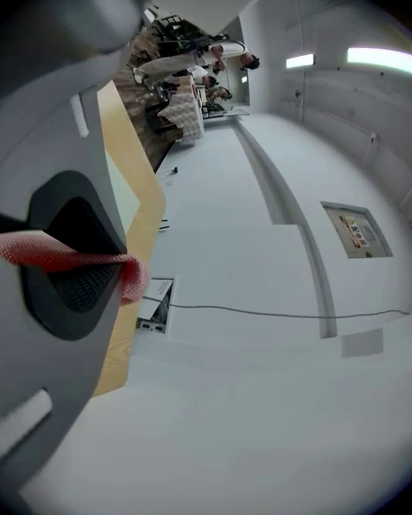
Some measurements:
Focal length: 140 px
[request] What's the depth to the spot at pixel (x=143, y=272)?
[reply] The camera is 10.5 cm from the spot at pixel (x=143, y=272).
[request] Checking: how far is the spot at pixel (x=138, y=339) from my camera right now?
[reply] Somewhere near 55.5 cm.
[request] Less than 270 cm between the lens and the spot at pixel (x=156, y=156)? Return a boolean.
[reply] true
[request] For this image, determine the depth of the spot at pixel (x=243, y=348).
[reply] Close to 49.3 cm.
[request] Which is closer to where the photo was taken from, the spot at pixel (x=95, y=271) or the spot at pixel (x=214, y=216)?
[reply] I'd say the spot at pixel (x=95, y=271).
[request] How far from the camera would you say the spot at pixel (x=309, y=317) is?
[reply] Looks like 53.0 cm.
